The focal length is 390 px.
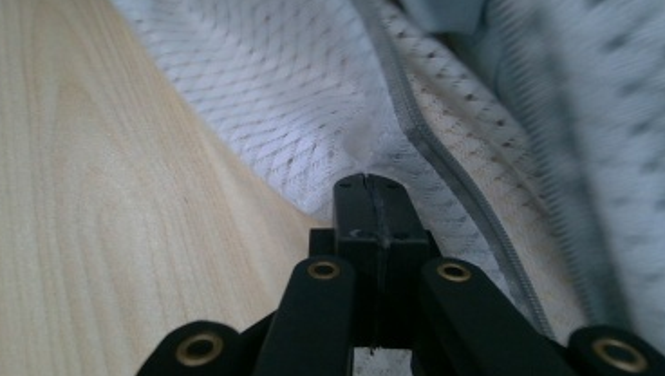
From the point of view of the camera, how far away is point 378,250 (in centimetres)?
7.5

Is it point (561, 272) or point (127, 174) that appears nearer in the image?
point (561, 272)

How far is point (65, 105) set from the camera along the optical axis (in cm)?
13.6

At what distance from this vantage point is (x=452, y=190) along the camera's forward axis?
10.3 centimetres

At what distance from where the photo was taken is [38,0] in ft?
0.498

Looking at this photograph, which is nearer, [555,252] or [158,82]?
[555,252]

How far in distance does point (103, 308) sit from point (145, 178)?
4.1cm

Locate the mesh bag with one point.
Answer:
(261, 96)

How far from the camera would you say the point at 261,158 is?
10.8cm

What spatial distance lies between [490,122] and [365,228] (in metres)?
0.062

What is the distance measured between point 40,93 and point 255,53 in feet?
0.263

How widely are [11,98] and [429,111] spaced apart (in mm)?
145

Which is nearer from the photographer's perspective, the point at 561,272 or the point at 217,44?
the point at 561,272

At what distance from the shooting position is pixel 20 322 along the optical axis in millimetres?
112

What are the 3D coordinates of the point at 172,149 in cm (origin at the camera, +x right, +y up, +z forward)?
(-5.3, 1.3, 13.0)

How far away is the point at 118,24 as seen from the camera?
147mm

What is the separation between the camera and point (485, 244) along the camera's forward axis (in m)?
0.100

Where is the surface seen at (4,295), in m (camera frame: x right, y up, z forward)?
(-0.097, -0.032, 0.114)
